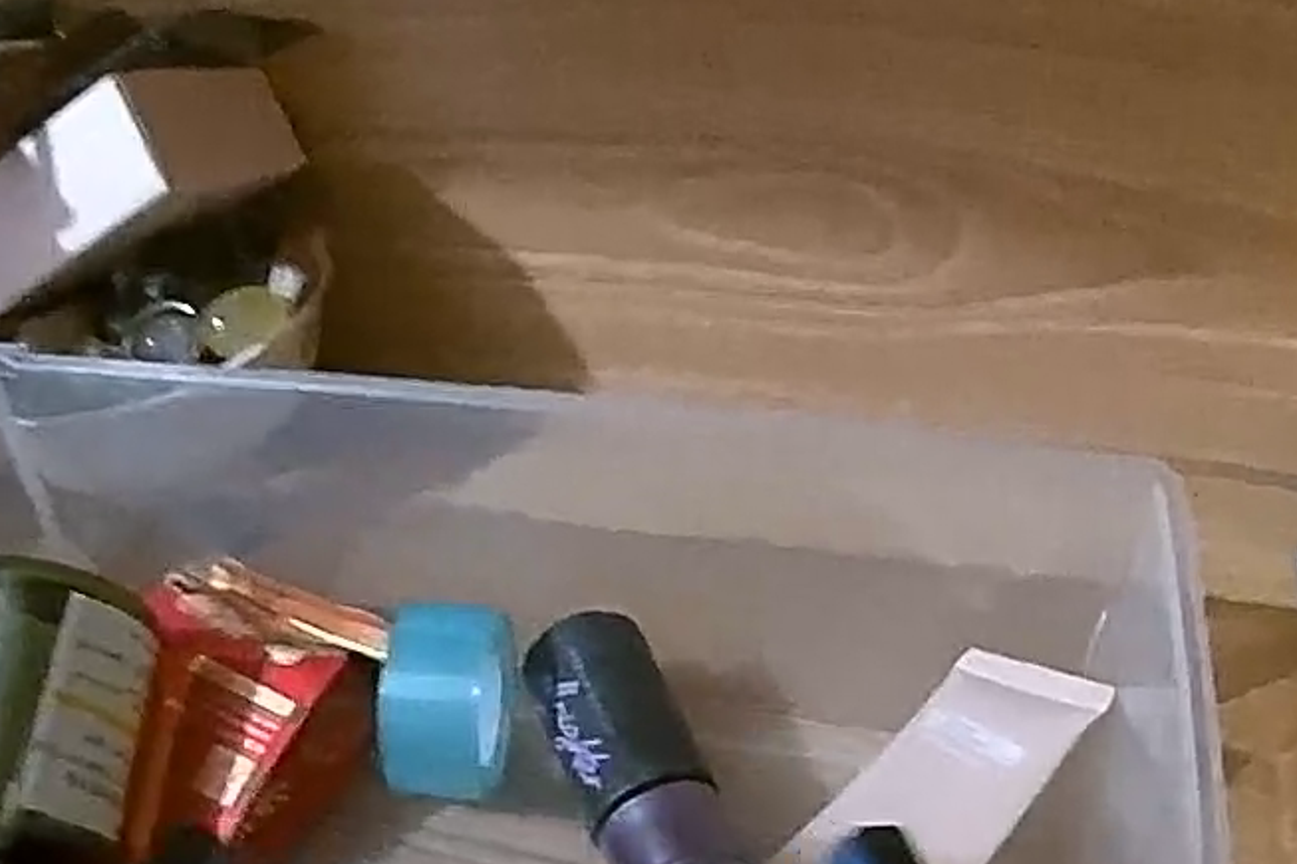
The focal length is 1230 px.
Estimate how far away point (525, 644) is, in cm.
26.9
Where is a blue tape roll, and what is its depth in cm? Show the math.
Position in the image: (451, 654)
Opposite edges: (445, 604), (445, 797)
Size in pixels = 797 − 604 = 193 px
Physical size ≈ 3.7 cm
Depth = focal length × physical size / size in pixels = 1230 × 3.7 / 193 = 23.6 cm
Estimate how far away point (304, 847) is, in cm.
24.3
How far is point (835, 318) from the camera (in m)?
0.318
